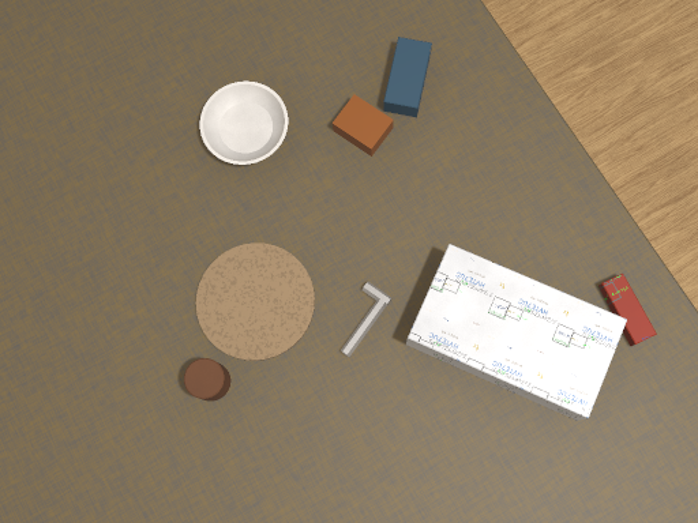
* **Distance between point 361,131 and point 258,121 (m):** 0.094
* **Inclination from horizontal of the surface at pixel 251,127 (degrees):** 0
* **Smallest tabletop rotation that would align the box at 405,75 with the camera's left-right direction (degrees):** 78
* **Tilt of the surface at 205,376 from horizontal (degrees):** 0
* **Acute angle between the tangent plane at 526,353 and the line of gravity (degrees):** 90
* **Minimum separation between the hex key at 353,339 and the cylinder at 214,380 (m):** 0.094
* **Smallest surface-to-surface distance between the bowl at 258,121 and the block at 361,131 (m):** 0.038
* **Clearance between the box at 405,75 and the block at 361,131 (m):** 0.008
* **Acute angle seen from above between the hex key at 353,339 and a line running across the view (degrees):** 54
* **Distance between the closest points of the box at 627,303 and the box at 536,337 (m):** 0.005
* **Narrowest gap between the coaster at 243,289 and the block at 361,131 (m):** 0.111
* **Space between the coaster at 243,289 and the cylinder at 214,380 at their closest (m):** 0.010
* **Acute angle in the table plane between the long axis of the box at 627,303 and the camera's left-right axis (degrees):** 65
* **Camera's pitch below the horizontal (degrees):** 77
